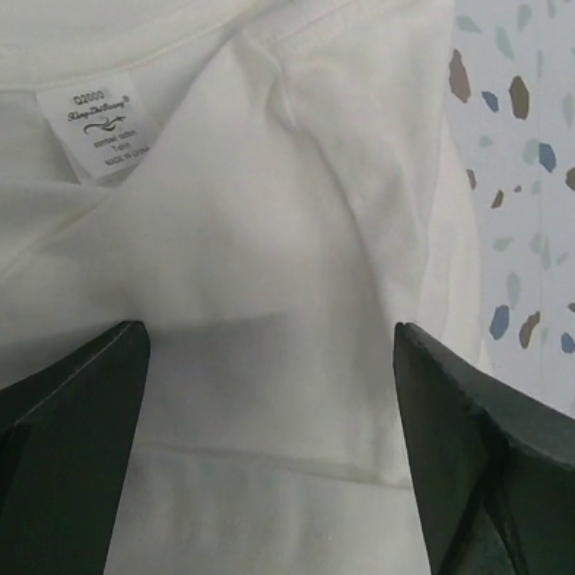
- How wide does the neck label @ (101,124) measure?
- 2.3 cm.
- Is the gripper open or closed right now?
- The gripper is open, with a wide gap between its two dark fingers.
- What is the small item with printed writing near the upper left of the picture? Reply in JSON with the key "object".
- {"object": "clothing label"}
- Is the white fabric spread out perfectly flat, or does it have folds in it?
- It has folds
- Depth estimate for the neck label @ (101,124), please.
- 14.8 cm.
